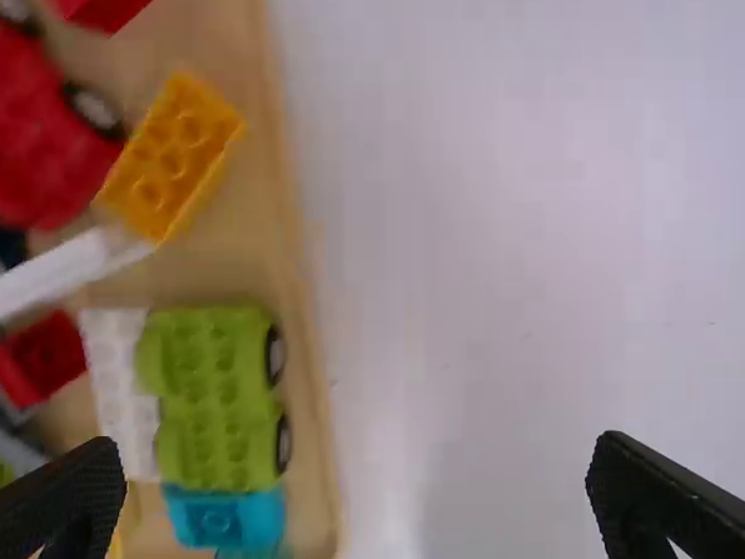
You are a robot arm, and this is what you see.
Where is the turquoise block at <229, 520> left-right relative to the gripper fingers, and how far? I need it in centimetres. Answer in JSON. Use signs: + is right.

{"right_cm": -6.3}

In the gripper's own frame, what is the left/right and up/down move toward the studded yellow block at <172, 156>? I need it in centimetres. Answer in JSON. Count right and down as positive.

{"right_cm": -7.0, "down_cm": -3.5}

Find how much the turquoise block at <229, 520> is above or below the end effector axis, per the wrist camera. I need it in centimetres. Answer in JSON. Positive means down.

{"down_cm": 13.8}

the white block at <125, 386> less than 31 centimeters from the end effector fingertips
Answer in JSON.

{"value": true}

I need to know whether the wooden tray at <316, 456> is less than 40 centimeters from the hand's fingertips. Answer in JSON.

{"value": true}

